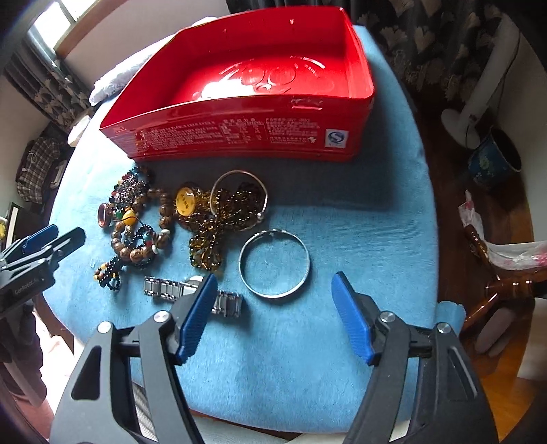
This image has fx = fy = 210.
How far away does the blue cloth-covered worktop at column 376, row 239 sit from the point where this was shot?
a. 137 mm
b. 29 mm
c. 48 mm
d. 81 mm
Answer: a.
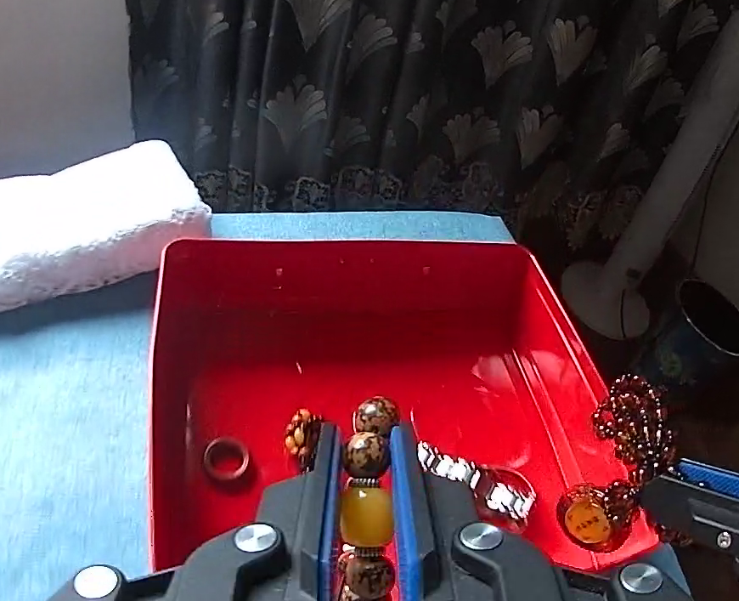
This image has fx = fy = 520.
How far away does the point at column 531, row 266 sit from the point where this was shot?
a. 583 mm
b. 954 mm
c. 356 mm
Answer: c.
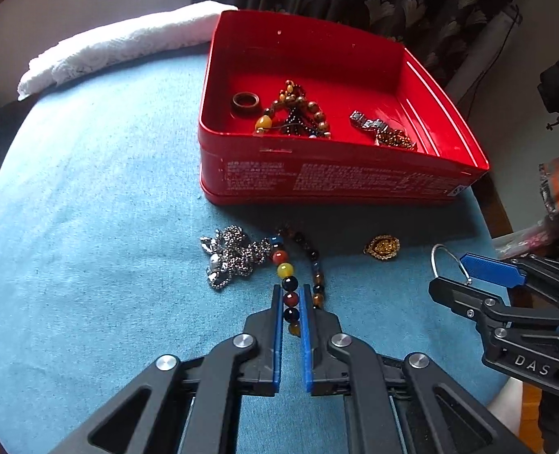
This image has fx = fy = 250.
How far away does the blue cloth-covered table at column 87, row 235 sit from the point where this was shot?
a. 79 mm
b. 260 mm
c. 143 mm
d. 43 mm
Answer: c.
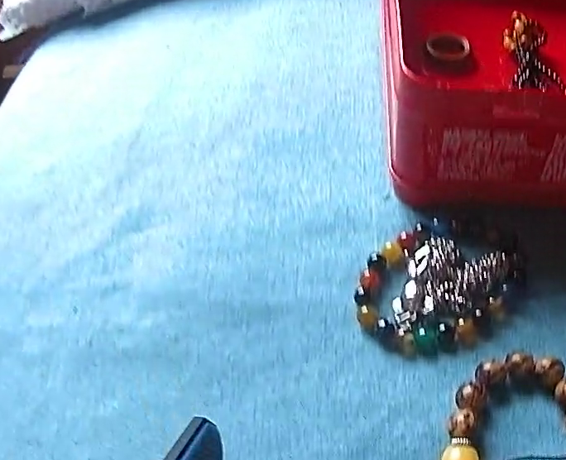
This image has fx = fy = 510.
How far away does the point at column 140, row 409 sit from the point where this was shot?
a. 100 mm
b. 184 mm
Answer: b.
